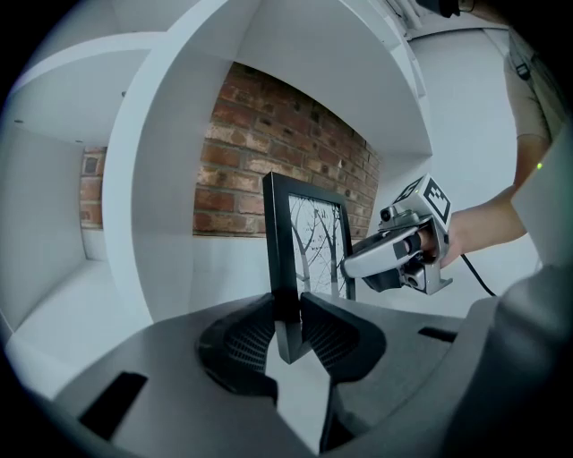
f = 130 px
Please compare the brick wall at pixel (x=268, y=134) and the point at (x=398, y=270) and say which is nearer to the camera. The point at (x=398, y=270) is closer.
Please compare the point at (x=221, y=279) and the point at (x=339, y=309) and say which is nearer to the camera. The point at (x=339, y=309) is closer.
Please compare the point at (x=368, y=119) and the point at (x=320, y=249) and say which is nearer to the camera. The point at (x=320, y=249) is closer.
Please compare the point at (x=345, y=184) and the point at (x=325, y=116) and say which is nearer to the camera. The point at (x=325, y=116) is closer.
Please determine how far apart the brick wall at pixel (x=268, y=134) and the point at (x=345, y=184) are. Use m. roughly 0.394m
